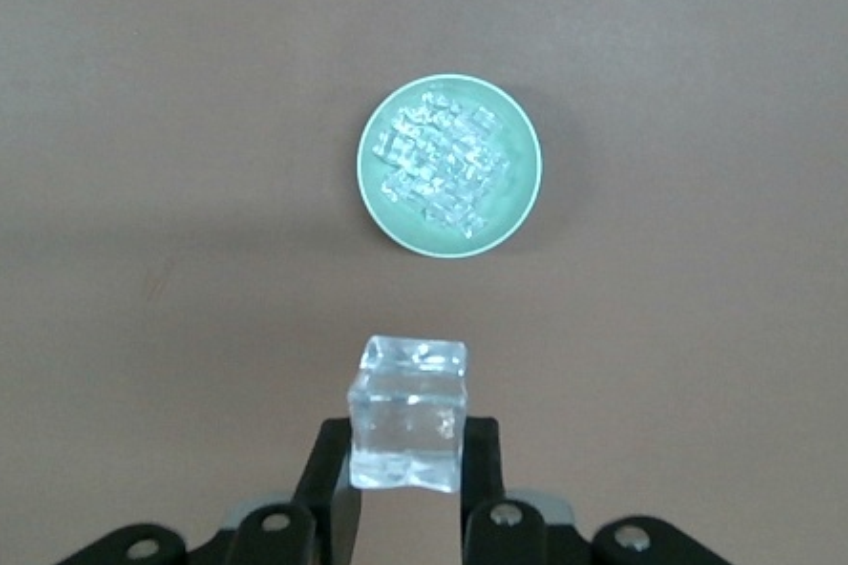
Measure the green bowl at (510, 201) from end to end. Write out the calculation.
Physical size: about 13.6 cm
Opposite edges: (358, 166), (541, 166)
Apparent size = 541 - 358 = 183 px
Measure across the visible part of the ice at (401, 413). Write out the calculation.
Physical size: about 2.4 cm
Opposite edges: (349, 411), (465, 416)
Apparent size = sqrt((465 - 349)^2 + (416 - 411)^2) = 116 px
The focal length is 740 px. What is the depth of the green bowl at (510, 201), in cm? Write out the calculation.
Distance = focal length * physical size / apparent size = 740 * 13.6 / 183 = 55.0 cm
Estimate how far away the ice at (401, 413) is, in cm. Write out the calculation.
Distance = focal length * physical size / apparent size = 740 * 2.4 / 116 = 15.3 cm
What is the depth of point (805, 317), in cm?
60.0
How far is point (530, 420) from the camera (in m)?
0.613
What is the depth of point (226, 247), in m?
0.601
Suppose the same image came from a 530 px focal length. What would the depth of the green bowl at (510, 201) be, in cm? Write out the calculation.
Distance = focal length * physical size / apparent size = 530 * 13.6 / 183 = 39.4 cm
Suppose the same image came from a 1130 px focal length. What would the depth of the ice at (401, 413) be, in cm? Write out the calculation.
Distance = focal length * physical size / apparent size = 1130 * 2.4 / 116 = 23.4 cm
